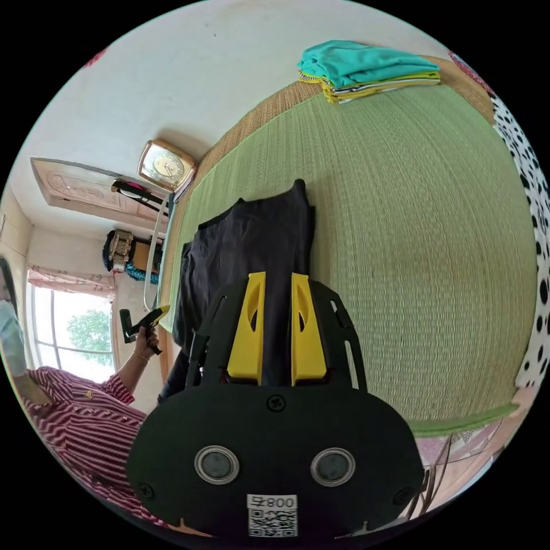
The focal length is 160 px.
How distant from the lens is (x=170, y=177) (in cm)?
73.6

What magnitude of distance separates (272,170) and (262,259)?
20.6 centimetres

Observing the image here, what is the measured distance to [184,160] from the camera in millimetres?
613

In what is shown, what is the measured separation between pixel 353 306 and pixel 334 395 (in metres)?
0.14

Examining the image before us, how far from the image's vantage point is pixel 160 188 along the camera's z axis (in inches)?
32.19

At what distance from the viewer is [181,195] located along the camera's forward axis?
0.78m

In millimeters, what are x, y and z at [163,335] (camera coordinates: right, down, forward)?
(-1878, 936, 2263)

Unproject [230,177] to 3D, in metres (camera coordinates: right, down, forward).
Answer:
(-0.130, -0.308, 0.412)

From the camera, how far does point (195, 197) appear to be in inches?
23.56

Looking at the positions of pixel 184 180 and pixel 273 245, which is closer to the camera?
pixel 273 245

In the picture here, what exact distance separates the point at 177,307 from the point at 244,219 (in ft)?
1.29

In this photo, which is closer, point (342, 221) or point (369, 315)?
point (369, 315)

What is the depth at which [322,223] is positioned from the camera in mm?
204

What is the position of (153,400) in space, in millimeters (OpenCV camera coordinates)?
(-2186, 2191, 1912)

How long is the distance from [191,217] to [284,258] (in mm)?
557

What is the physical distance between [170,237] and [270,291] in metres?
0.85

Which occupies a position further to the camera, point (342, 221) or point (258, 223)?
point (258, 223)

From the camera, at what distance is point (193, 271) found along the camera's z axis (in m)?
0.44

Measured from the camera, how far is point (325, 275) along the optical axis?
19.2 centimetres

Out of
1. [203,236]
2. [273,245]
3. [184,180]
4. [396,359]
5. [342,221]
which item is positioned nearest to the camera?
[396,359]

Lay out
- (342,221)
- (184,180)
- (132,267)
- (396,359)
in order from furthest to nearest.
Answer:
1. (132,267)
2. (184,180)
3. (342,221)
4. (396,359)

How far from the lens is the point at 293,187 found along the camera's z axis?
0.740ft

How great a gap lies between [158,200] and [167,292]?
76.2 cm
